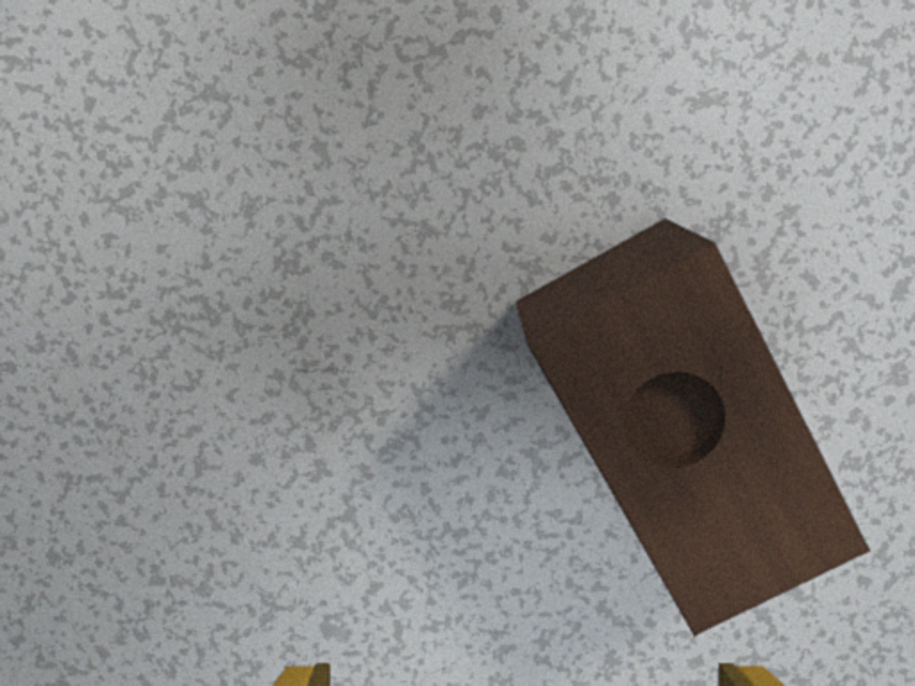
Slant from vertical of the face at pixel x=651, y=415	90°
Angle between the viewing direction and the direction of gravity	14°
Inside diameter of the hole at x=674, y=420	2 cm
